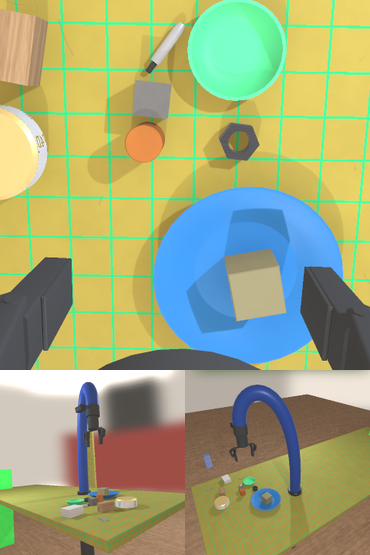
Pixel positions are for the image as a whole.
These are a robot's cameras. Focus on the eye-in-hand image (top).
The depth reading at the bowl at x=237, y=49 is 0.41 m.
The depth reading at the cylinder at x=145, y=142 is 0.39 m.
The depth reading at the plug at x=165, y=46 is 0.41 m.
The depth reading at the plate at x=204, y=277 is 0.46 m.
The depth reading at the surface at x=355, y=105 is 0.42 m.
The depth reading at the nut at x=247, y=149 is 0.42 m.
